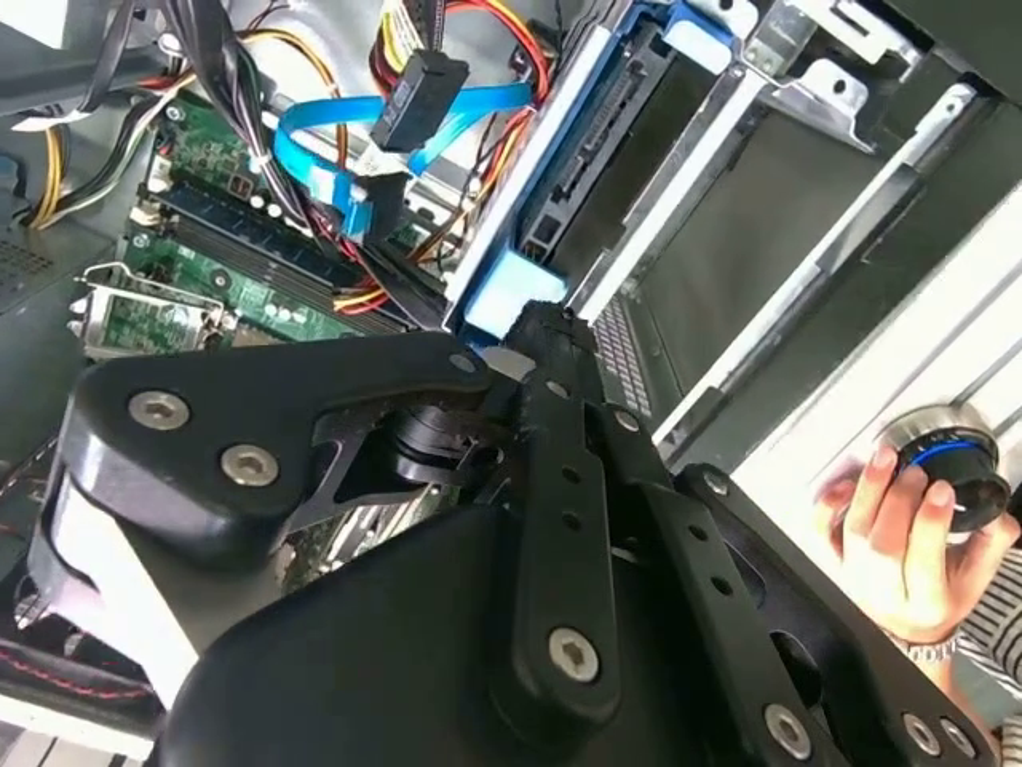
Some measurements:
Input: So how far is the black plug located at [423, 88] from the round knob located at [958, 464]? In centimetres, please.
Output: about 38.4 cm
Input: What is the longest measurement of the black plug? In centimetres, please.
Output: about 2.4 cm
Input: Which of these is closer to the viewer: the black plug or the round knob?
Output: the black plug
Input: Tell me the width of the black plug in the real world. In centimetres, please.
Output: about 1.3 cm
